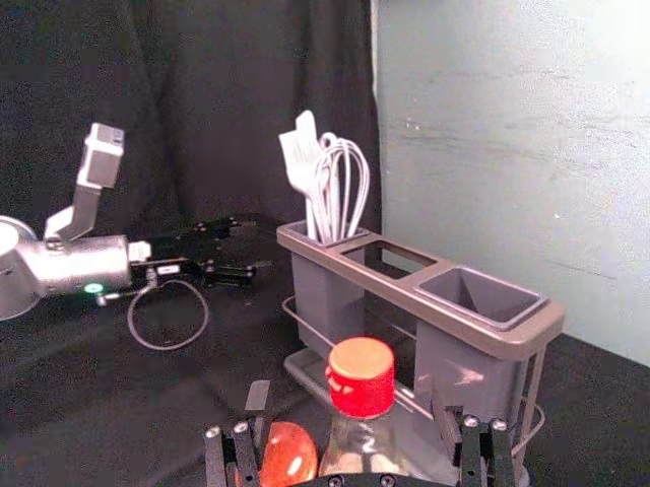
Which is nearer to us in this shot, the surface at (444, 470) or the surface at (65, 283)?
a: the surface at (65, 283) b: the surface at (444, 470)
b
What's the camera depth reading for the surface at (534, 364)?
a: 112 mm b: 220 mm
b
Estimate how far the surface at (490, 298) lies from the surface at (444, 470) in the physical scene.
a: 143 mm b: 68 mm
a
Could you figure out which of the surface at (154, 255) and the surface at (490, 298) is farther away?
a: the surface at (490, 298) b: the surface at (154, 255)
b
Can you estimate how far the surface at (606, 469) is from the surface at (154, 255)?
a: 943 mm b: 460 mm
b
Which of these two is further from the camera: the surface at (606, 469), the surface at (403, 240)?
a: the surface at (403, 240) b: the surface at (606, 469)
a
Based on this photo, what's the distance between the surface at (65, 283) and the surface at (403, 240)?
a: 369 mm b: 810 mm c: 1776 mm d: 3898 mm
b
